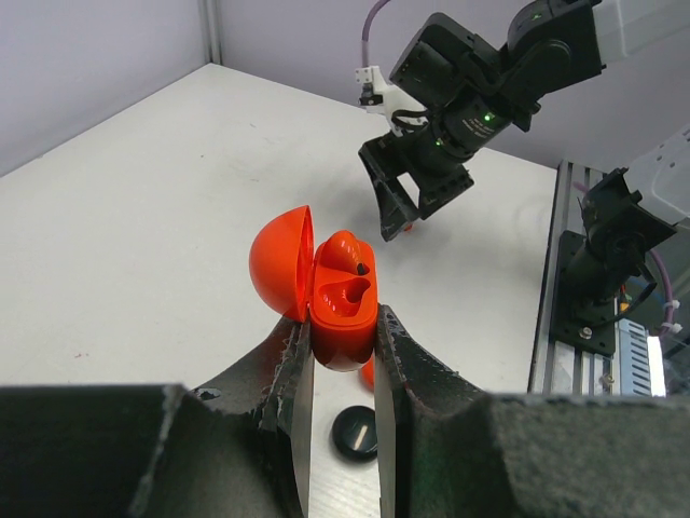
Between the point at (544, 441) and the case at (343, 308), the one that lies farther from the camera is the case at (343, 308).
Weighing the point at (485, 173) against the red earbud at (345, 256) for camera distance, the nearer is the red earbud at (345, 256).
Along the camera's viewing axis, the point at (93, 446) is 31 millimetres out.
The z-distance from the camera to the point at (38, 379) is 380 millimetres.
The red earbud at (345, 256) and the point at (38, 379) are 385 millimetres apart.
For the point at (651, 245) versus the point at (157, 165), closer to the camera is the point at (651, 245).
